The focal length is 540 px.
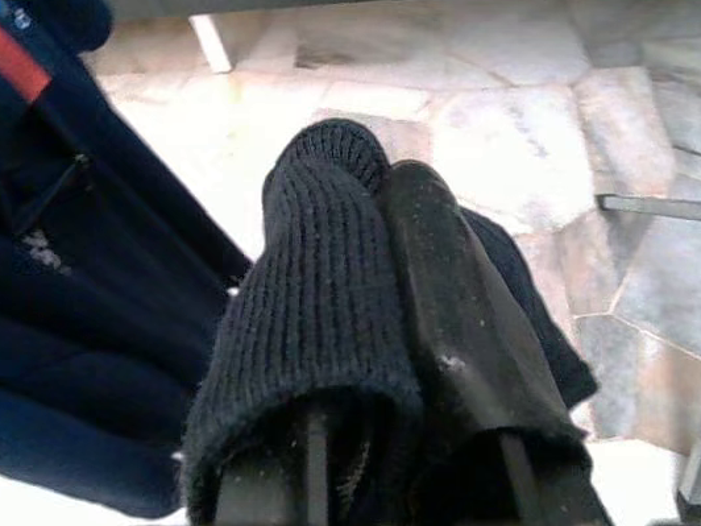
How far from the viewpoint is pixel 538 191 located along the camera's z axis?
3.014 feet

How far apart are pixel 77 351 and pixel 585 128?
0.932 m

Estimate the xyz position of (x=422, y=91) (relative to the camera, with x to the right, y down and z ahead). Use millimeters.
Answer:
(142, -339, 1051)

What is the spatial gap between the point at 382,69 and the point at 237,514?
3.641ft

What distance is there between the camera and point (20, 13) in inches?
9.72

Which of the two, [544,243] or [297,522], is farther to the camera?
[544,243]

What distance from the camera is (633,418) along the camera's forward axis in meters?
0.740

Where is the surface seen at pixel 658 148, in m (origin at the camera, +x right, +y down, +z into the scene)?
(0.534, -0.199, 0.924)

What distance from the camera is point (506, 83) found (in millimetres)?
1032

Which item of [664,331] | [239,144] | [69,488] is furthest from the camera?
[239,144]

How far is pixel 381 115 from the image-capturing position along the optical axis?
1.040m

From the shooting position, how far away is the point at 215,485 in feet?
0.272

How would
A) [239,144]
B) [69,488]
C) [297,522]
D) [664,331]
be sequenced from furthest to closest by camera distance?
[239,144], [664,331], [69,488], [297,522]

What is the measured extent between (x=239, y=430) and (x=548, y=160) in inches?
37.78

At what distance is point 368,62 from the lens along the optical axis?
3.633ft

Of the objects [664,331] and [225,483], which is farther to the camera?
[664,331]

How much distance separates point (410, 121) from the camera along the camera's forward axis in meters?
1.022

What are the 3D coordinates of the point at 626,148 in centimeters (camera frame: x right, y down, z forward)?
(48.3, -20.1, 93.2)

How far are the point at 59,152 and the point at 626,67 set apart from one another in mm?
1037

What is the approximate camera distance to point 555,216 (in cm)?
89.5

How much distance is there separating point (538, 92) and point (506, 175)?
7.94 inches

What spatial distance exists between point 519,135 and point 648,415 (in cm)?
51.2
